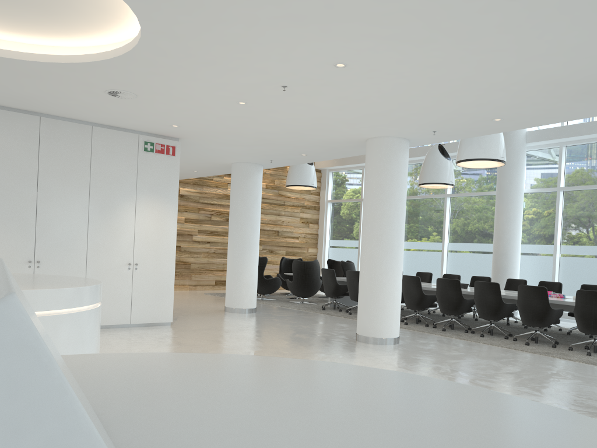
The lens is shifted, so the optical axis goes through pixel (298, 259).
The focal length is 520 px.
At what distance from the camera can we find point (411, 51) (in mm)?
4460

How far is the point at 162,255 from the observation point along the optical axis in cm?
845

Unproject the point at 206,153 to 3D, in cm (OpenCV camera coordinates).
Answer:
(-176, -202, 983)

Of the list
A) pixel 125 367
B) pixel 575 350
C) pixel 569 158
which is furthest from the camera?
pixel 569 158

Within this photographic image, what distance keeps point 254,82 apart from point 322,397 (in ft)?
15.9

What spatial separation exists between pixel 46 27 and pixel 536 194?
11.8m

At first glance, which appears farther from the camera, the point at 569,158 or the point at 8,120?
the point at 569,158

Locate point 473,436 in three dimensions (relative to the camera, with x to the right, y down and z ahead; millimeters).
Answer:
(340, 342, 1003)

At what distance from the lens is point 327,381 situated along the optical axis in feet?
4.49

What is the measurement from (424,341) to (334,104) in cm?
407

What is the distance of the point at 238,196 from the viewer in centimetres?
1061

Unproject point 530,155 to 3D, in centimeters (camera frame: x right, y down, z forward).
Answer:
(596, -269, 1331)

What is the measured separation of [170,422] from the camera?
99cm

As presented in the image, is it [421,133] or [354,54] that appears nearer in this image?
[354,54]

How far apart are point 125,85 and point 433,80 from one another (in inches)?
133

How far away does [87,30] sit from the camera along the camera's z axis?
4877 millimetres

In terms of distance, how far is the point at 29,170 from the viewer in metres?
7.21

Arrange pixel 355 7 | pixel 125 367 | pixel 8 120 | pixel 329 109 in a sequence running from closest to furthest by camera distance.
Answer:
pixel 125 367, pixel 355 7, pixel 329 109, pixel 8 120

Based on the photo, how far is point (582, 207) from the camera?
12288mm

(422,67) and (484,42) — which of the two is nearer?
(484,42)

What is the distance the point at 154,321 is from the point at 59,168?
8.98ft

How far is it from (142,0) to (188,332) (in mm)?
5230

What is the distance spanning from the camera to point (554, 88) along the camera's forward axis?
522 cm
